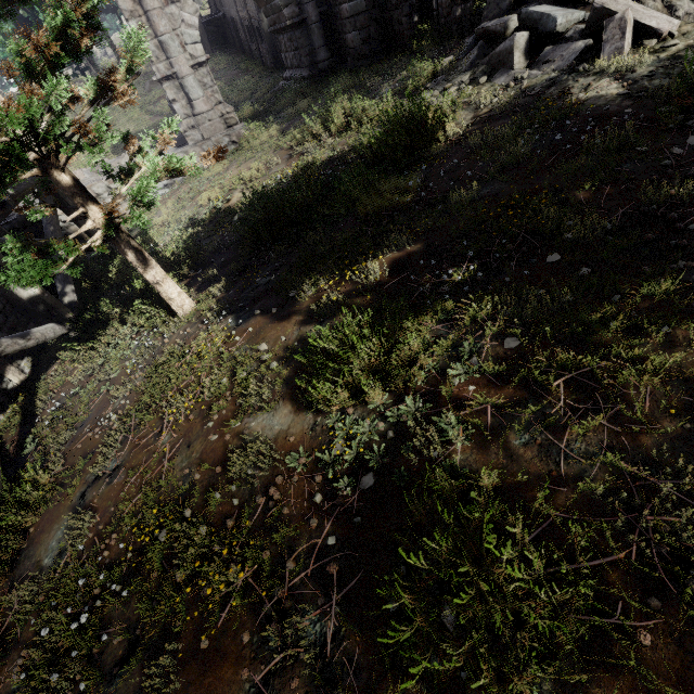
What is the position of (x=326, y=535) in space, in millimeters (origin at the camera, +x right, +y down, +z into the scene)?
(-159, 1492, 2752)

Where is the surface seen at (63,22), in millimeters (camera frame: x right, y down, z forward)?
(-2701, -3093, 3305)

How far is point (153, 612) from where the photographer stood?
2.87 metres

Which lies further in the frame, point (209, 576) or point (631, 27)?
point (631, 27)

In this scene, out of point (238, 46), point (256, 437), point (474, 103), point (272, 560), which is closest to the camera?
point (272, 560)

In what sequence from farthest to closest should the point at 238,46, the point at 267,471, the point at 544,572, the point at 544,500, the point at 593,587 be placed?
1. the point at 238,46
2. the point at 267,471
3. the point at 544,500
4. the point at 544,572
5. the point at 593,587

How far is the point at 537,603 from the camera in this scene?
73.2 inches

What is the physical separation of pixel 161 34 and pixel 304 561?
17.3 m

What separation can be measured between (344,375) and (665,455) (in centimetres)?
242

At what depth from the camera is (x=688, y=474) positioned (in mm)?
1988

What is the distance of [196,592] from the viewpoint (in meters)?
2.90

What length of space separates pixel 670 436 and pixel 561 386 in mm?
642

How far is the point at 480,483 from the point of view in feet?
7.60

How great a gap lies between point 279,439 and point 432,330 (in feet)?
6.29

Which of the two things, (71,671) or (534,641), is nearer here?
(534,641)

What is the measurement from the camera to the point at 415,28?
1154 cm

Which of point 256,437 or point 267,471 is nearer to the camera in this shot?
point 267,471

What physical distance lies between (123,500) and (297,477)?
2286 mm

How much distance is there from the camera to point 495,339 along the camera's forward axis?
3182mm

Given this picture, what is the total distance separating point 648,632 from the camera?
5.60ft

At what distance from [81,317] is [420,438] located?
27.3 ft

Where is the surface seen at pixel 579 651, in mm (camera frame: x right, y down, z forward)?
(1185, 1550, 1769)

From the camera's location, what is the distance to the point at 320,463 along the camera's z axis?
3104 mm
